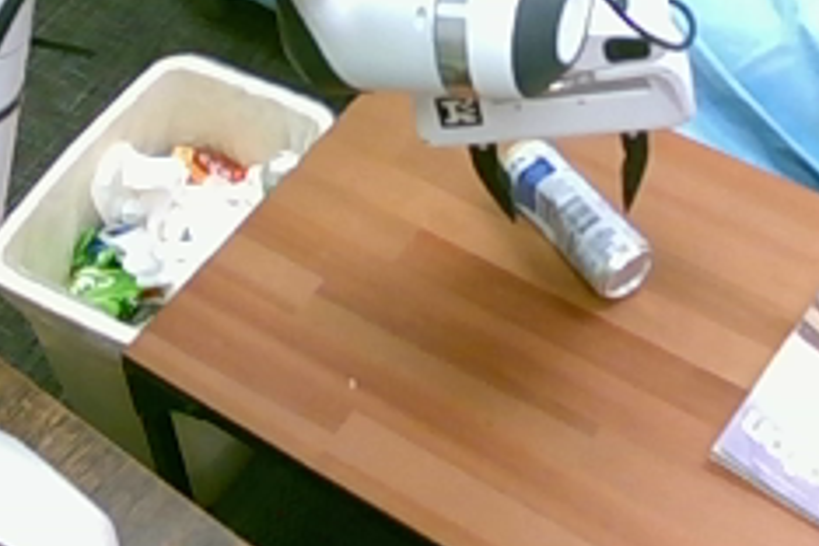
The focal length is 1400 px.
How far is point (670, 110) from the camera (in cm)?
97.5
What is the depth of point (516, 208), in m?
1.072
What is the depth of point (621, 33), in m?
0.916
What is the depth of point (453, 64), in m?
0.812
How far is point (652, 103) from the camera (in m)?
0.972
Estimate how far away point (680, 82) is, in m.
0.949
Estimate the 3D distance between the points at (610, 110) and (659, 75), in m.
0.048
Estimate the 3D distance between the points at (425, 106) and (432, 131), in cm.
2.5
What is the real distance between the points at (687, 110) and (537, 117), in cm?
10.4
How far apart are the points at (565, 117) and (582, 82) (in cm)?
3.4
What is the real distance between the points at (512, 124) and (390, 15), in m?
0.213
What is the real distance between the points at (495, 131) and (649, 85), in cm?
11.6
